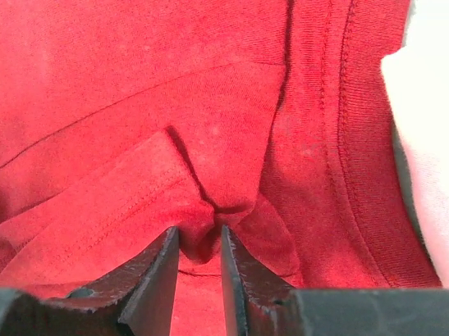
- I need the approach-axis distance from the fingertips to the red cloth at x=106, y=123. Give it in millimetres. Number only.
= 48
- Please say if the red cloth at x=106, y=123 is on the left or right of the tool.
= left
